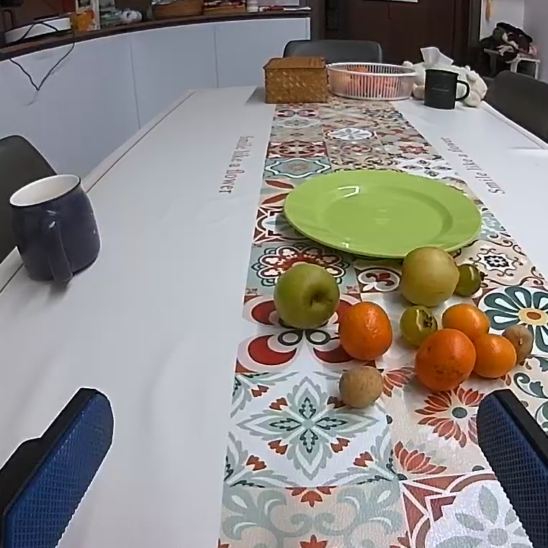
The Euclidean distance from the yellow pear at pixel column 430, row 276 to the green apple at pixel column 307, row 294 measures 98mm.
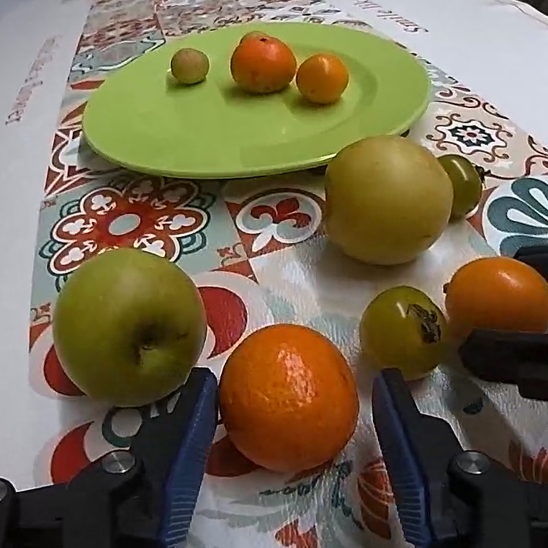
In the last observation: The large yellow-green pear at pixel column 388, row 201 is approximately 47mm in width.
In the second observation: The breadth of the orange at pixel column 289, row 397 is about 36mm.
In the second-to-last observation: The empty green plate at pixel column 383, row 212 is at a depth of 500mm.
